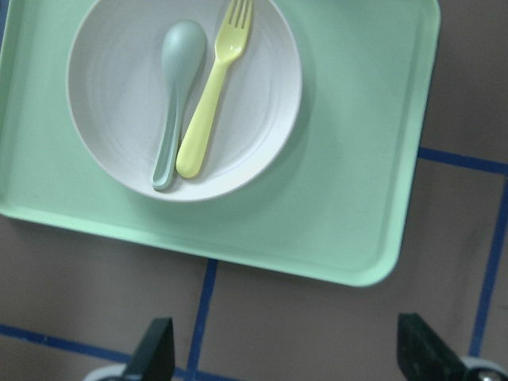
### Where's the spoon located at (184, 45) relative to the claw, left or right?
left

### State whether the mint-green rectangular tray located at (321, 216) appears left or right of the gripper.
right

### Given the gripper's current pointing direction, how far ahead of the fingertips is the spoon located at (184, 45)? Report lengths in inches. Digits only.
6.9

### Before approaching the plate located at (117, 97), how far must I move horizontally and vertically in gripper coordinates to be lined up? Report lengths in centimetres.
left by 13.9 and up by 12.5

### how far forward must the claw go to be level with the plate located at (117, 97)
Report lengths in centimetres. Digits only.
18.4

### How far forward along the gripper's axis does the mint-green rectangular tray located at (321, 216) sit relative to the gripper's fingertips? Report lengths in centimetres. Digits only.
17.2

